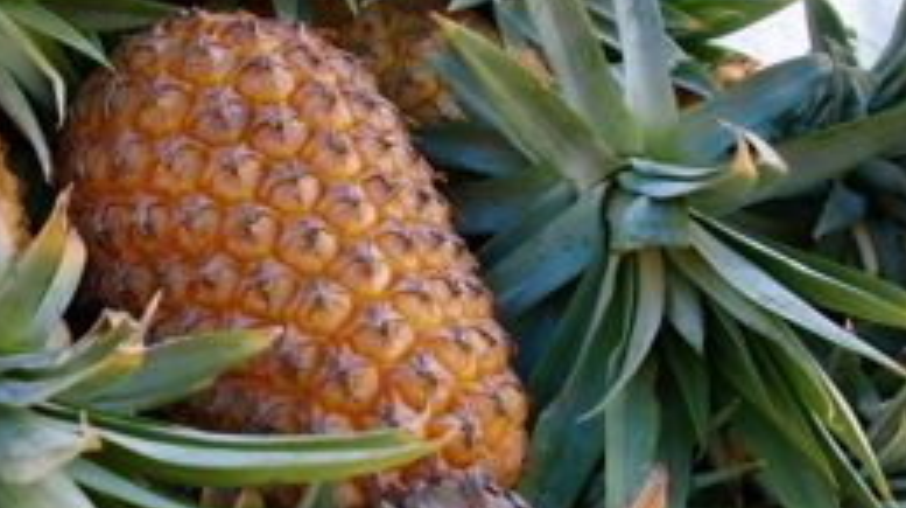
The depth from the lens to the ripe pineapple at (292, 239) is 78.4 cm.
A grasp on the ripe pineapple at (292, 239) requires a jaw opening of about 9.3 cm.
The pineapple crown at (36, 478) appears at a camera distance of 68.4 cm.
